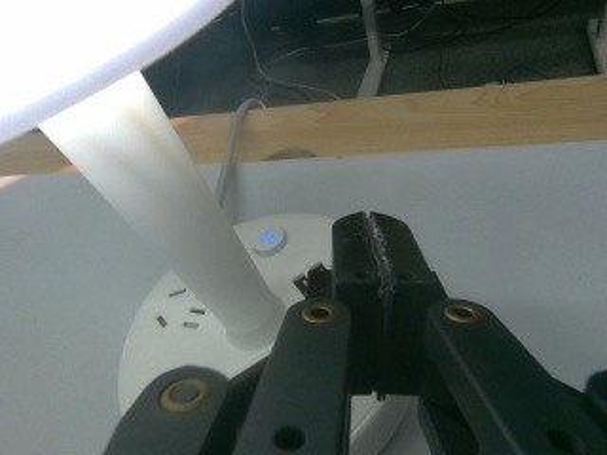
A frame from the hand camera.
stem (x, y):
(181, 200)
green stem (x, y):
Not found.
nearest pick (the surface at (397, 78), the small lit blue button):
The small lit blue button.
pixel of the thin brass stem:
Can't see any thin brass stem.
